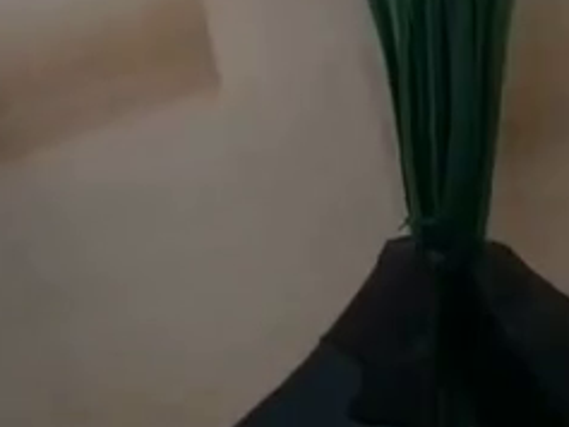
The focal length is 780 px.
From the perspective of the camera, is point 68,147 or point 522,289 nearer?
point 522,289

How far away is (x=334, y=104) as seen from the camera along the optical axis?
0.14 meters

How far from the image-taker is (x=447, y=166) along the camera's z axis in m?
0.10

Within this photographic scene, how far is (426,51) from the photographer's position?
0.341 ft

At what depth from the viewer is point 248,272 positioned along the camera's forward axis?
149 mm

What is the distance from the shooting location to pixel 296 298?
0.14m

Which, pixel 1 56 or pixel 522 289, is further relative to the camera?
pixel 1 56

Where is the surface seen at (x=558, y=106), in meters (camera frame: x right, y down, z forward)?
(0.048, -0.018, 0.129)

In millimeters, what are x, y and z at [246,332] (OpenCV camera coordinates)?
(-6, 22, 149)

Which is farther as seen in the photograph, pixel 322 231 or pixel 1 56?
pixel 1 56

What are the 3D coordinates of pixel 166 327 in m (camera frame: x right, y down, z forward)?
(-0.022, 0.021, 0.155)

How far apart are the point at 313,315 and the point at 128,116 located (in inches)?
2.14

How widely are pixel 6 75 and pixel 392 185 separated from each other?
8.7 cm

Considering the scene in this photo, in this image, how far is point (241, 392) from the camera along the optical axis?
0.15 metres

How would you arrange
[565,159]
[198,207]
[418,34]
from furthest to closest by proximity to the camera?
1. [198,207]
2. [565,159]
3. [418,34]

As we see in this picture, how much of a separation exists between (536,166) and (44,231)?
9.8 cm

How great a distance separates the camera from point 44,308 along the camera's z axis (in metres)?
0.16

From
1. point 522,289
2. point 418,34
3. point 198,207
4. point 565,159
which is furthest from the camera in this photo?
point 198,207

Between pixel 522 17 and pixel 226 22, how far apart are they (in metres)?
0.06

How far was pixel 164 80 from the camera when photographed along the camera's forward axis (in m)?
0.16

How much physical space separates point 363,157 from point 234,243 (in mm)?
30

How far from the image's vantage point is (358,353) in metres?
0.07
